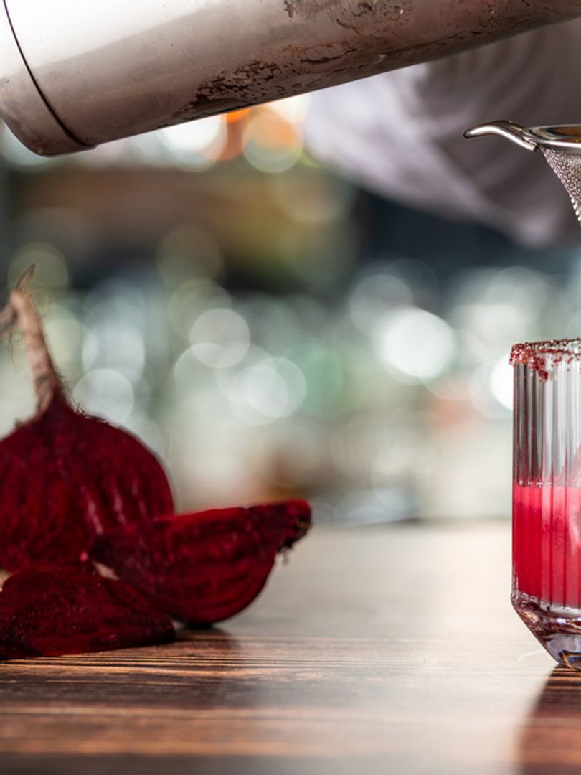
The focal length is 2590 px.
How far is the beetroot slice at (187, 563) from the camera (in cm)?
82.3
